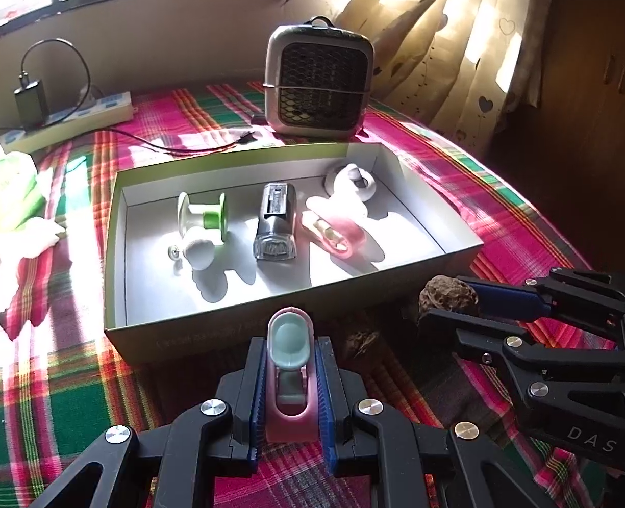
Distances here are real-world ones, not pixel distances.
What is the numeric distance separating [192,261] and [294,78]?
0.755 feet

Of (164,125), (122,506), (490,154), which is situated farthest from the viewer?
(490,154)

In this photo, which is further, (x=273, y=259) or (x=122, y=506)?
(x=273, y=259)

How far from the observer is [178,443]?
59 millimetres

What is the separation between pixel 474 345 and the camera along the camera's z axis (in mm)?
114

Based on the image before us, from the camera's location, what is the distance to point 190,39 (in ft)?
1.479

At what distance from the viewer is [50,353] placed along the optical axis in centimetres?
13.0

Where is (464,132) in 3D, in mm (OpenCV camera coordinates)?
(474, -376, 841)

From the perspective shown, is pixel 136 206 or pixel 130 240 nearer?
pixel 130 240

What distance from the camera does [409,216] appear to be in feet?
0.878

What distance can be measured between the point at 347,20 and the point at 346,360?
2.058 ft

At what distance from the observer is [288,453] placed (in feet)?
0.413

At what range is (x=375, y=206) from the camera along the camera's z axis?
26.9 cm

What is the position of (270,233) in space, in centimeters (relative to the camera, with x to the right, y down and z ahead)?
(-2.6, -1.3, 19.4)

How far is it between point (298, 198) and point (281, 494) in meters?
0.215

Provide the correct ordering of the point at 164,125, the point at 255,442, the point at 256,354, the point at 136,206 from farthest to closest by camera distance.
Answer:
1. the point at 164,125
2. the point at 136,206
3. the point at 256,354
4. the point at 255,442

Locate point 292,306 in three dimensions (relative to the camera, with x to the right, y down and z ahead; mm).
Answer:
(-10, 26, 152)

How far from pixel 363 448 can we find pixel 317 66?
0.333 meters

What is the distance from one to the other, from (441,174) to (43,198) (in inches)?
17.05

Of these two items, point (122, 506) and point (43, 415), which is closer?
point (122, 506)

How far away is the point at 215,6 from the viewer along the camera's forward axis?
0.427 metres

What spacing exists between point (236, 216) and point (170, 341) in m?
0.121

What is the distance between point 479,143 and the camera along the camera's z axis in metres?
0.840
